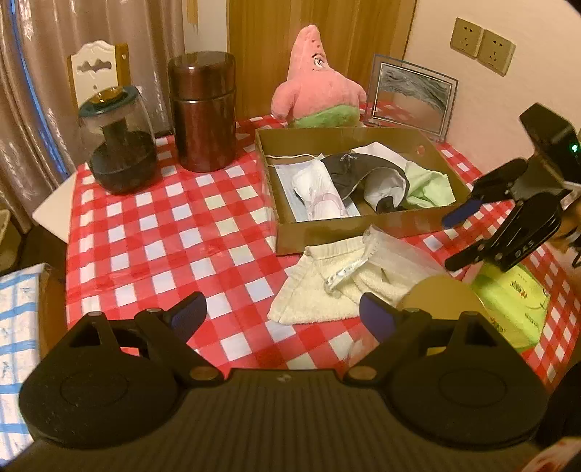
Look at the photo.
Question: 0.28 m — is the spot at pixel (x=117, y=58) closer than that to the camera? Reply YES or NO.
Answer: NO

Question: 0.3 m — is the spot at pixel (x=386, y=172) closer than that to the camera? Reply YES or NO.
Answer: NO

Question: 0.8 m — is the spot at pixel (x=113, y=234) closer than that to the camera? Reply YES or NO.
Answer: YES

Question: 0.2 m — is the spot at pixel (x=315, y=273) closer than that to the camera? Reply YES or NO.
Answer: NO

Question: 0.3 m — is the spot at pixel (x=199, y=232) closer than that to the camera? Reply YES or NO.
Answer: NO

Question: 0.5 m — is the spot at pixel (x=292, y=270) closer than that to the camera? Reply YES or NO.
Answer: YES

